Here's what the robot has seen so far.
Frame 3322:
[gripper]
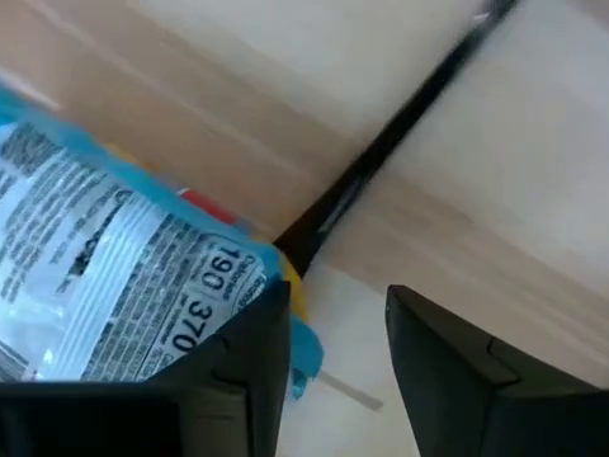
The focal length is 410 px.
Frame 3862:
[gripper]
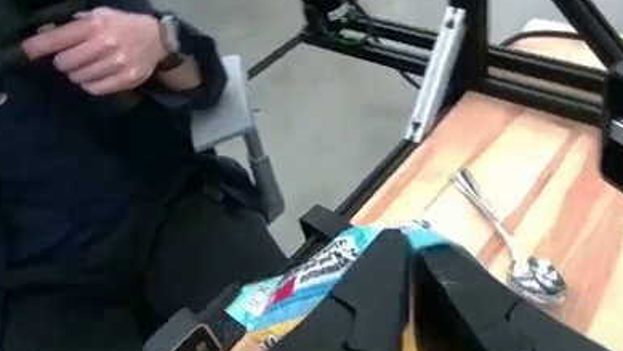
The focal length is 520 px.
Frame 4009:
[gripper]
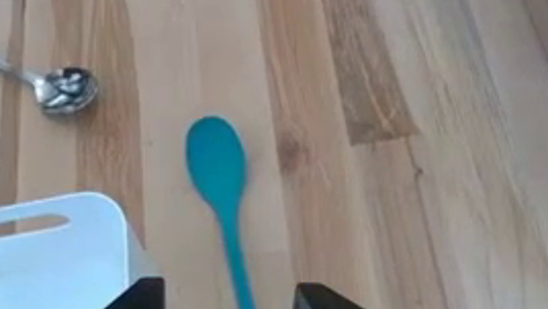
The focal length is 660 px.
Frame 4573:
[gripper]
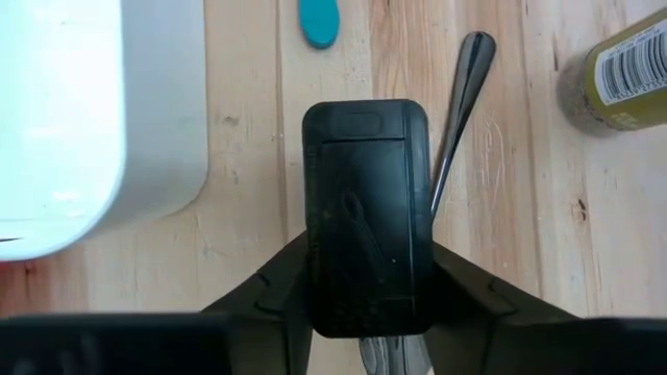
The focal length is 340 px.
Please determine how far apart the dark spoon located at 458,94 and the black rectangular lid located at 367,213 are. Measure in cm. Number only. 11.4
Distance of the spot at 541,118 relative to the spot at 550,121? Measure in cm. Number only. 0.5
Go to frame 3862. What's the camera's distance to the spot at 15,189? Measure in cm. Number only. 75.6
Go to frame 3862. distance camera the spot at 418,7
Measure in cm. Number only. 258.5
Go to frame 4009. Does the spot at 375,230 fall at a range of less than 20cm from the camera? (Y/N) N
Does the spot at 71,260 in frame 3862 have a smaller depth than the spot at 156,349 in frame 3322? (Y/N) N
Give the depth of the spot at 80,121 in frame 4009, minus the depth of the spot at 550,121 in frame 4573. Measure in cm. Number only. 28.4
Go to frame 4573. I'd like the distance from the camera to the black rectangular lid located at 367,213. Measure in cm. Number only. 7.8
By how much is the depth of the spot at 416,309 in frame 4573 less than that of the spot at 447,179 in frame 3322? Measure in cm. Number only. 3.8
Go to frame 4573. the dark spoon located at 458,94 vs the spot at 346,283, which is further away dark spoon located at 458,94
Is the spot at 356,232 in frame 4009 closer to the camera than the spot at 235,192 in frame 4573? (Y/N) N
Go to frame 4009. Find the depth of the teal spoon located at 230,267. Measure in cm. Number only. 38.8
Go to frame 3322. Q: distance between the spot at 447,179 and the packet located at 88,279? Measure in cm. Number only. 9.7
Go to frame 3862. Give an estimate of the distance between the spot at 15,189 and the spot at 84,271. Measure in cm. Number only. 15.3
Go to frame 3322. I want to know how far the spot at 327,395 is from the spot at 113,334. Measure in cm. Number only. 8.6
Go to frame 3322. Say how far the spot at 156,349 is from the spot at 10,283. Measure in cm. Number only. 3.8
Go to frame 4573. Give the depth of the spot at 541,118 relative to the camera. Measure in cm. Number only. 16.8
